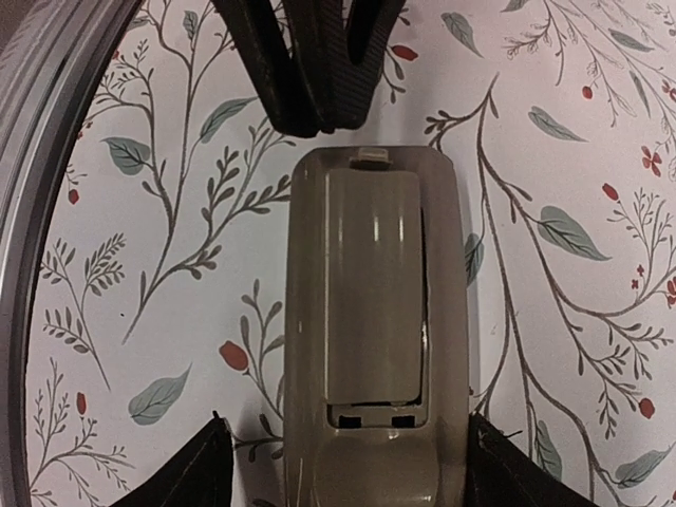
> What distance is point <546, 27> from the camera at? Use cm. Tell me briefly.
13.5 centimeters.
> Compare point <158, 338> with point <44, 100>: which one is closer to the camera? Answer in a sentence.
I'd say point <158, 338>.
> What is the depth value of point <160, 250>? Use cm. Tell me briefly.
About 11.8 centimeters from the camera.
> Estimate the camera's range to point <305, 136>. Use cm. Tell me briefly.
Maybe 8.4 centimeters.
> Distance, point <313, 306> to point <44, 100>? Use cm. Answer in a sentence.
My estimate is 20.6 centimeters.
> I want to know how far point <158, 338> is from point <305, 136>. Use cm. Answer in a sentence.
That's roughly 8.2 centimeters.
> I want to know how far point <313, 306> is from the camera. Use cm. Tell me briefly.
8.4 centimeters or so.
